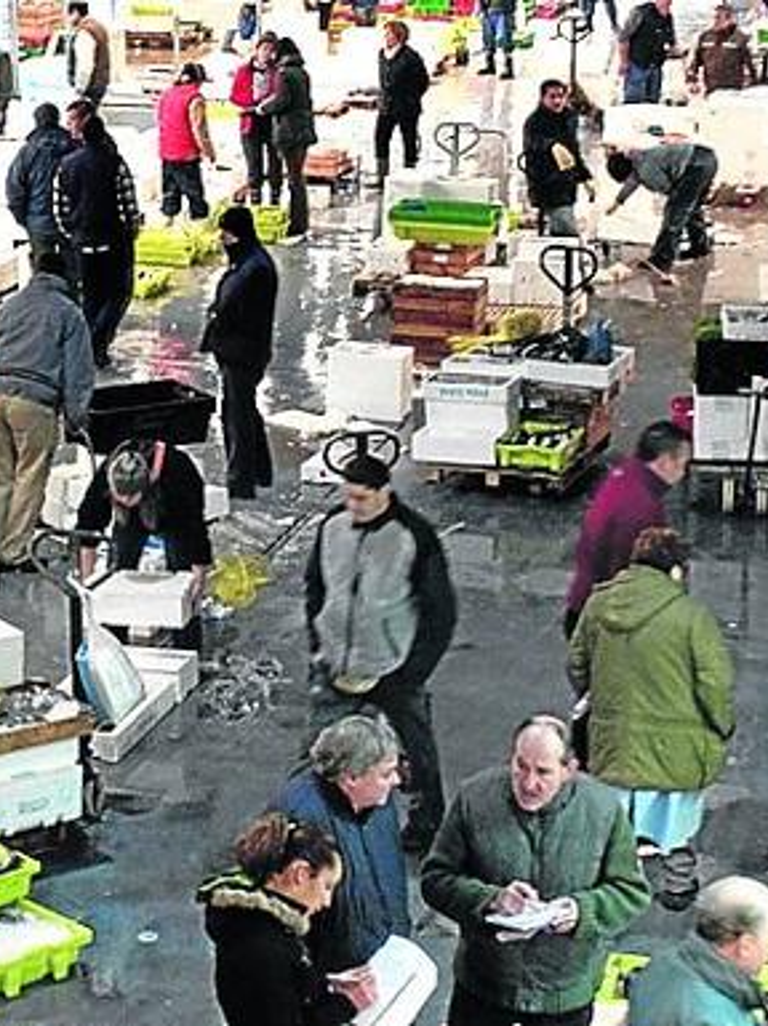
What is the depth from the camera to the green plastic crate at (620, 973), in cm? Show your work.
Edges: (596, 1000), (649, 954)
Real size across the view ≈ 20.4 cm
Size in the image = √((649 - 596)² + (1000 - 954)²) = 70 px
Focal length ≈ 2890 px
Depth = focal length × real size / size in the image = 2890 × 20.4 / 70 = 842.2 cm
